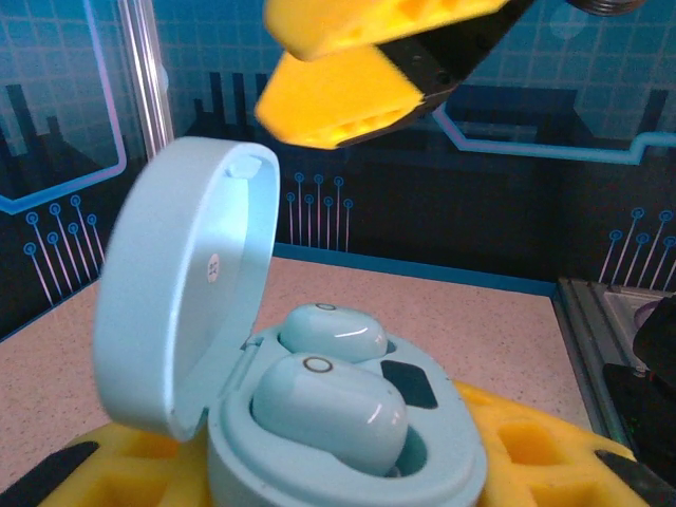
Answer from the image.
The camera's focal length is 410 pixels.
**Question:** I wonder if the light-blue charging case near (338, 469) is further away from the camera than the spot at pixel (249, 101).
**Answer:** No

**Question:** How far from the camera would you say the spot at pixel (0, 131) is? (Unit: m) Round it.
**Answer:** Approximately 0.51 m

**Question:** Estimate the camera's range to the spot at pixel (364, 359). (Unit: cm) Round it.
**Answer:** Approximately 8 cm

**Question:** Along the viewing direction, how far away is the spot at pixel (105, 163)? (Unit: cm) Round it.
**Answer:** Approximately 67 cm

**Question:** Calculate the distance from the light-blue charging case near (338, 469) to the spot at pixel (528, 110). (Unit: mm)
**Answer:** Approximately 646 mm

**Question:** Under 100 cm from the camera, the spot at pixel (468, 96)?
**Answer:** Yes

